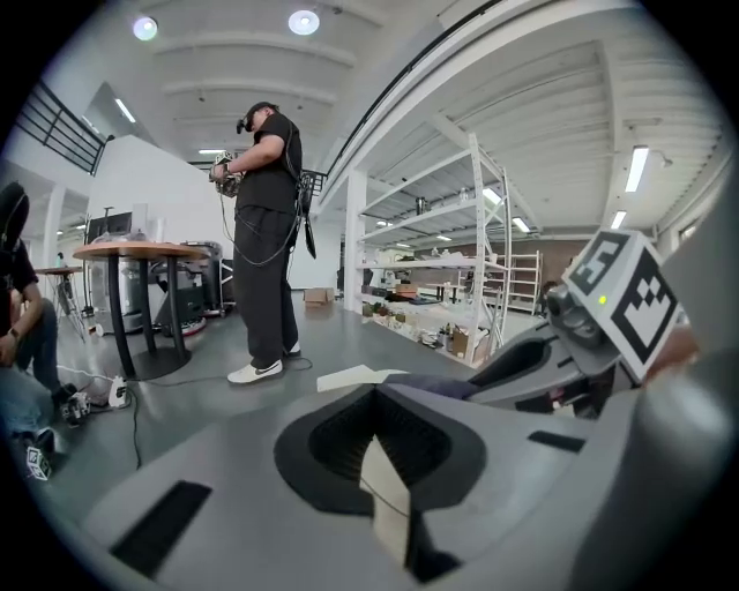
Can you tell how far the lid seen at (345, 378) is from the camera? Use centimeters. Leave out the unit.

30.3

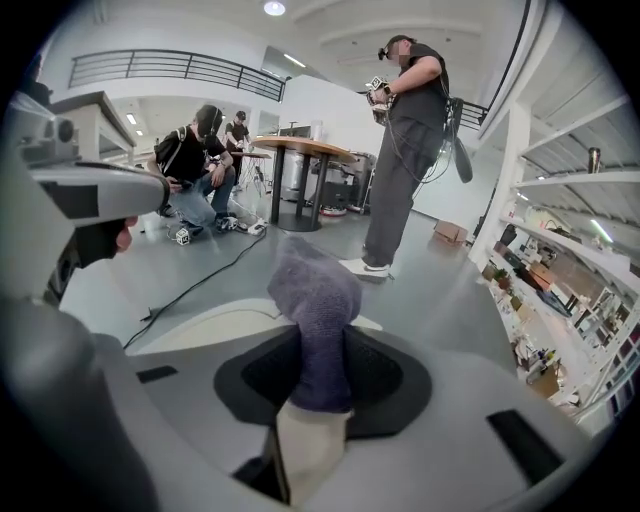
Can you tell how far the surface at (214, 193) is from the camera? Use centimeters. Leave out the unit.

116.9

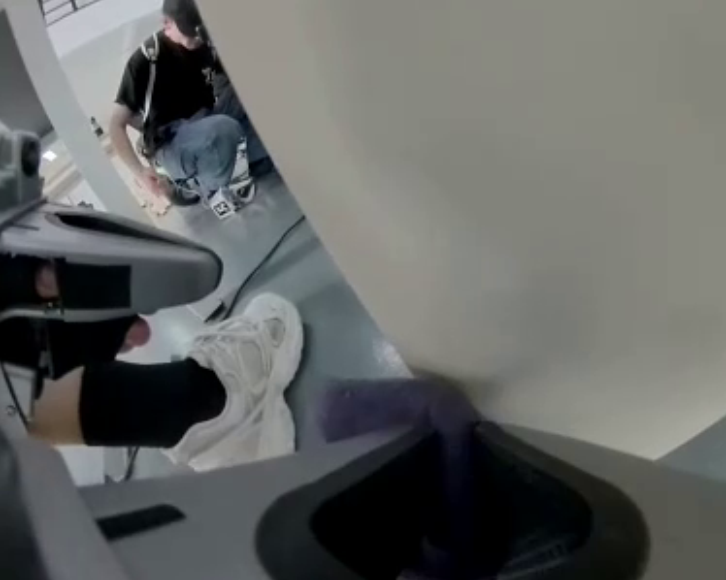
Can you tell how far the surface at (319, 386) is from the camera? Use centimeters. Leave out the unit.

38.1

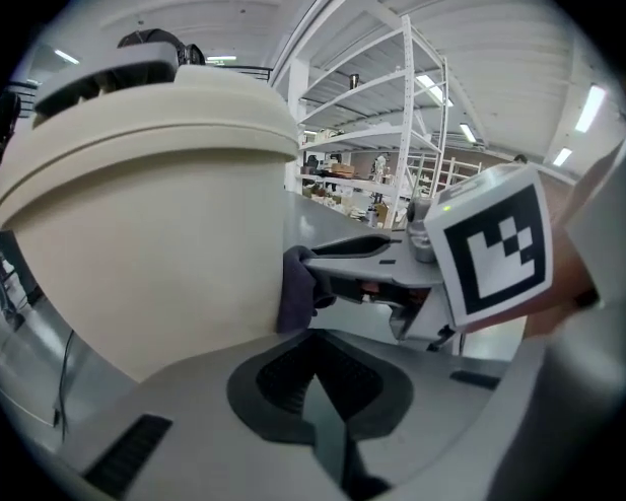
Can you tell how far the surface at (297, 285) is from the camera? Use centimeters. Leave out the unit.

14.3

